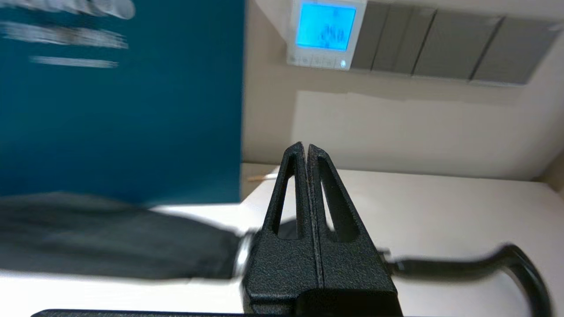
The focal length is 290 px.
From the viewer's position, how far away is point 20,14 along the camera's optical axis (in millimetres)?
235

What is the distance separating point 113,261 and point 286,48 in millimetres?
330

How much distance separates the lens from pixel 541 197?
18.80 inches

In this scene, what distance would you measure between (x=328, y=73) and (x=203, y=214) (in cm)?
26.3

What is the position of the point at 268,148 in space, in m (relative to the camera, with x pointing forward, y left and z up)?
(0.490, 0.024, 0.024)

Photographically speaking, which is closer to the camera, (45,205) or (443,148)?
(45,205)

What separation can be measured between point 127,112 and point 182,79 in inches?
2.88

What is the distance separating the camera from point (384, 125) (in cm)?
45.9

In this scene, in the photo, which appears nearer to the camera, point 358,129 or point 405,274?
point 405,274

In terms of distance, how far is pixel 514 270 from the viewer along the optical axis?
354mm

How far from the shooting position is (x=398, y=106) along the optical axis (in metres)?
0.435

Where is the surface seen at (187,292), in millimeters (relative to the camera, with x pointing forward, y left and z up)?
(313, 104, -143)

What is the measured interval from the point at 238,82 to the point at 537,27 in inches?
14.81

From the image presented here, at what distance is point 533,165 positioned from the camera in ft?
1.698

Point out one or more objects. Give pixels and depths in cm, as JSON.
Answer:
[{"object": "buttons", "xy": [317, 61], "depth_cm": 37.0}]

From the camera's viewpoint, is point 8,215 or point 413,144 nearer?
point 8,215

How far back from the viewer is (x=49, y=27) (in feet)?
0.796

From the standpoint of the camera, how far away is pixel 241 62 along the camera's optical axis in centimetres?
27.8
